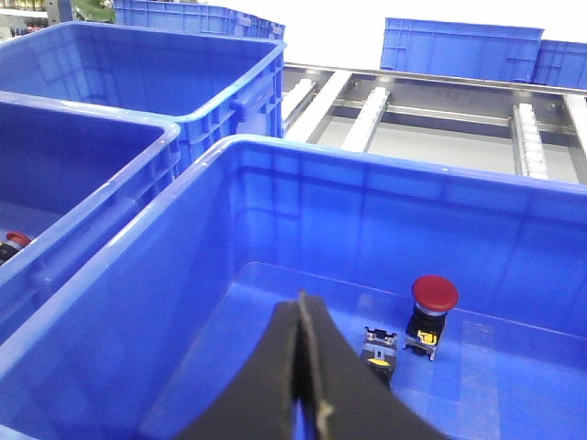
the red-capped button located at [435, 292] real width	3.6 centimeters.
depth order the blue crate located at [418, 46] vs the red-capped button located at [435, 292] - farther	The blue crate.
